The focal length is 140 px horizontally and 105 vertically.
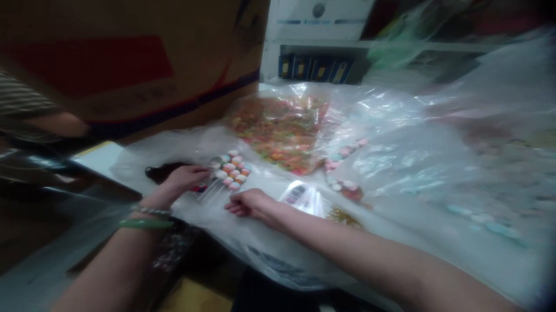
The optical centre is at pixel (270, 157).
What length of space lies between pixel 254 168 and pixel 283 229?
0.789ft

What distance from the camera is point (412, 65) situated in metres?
0.73

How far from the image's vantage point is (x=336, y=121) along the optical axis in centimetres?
49.3

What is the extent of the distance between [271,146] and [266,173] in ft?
0.47

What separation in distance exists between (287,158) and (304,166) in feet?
0.20

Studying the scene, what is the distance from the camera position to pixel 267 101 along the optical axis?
562 millimetres

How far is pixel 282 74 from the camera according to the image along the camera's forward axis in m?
1.14

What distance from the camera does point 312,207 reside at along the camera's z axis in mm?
349

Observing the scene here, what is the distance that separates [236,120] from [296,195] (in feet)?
1.45

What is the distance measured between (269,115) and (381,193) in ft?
1.66

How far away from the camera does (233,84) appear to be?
21.90 inches

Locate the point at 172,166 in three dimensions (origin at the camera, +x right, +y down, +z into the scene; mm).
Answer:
(-304, 37, 428)

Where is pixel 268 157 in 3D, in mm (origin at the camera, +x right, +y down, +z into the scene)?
(-4, -2, 451)

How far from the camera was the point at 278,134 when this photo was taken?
0.56m

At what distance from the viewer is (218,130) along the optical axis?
1.680 feet

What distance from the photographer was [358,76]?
95.9 cm

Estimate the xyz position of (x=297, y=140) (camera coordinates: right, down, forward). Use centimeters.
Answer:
(10.6, -9.1, 53.9)

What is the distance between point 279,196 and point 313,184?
10.8 centimetres
